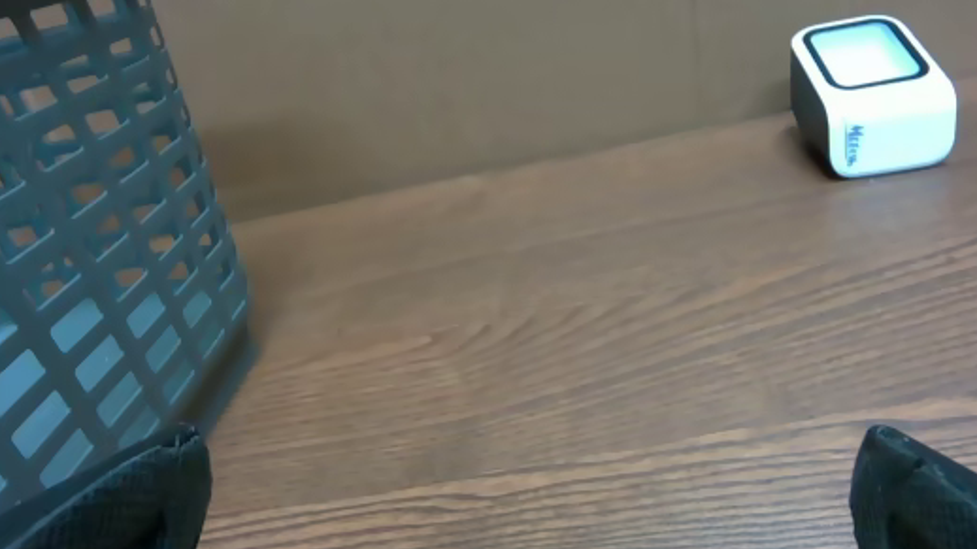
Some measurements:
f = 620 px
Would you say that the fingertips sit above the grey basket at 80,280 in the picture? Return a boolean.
False.

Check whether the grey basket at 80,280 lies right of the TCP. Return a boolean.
False

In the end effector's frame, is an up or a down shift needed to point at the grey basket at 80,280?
Move down.

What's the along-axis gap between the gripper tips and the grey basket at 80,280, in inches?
That'd be 6.3 in.

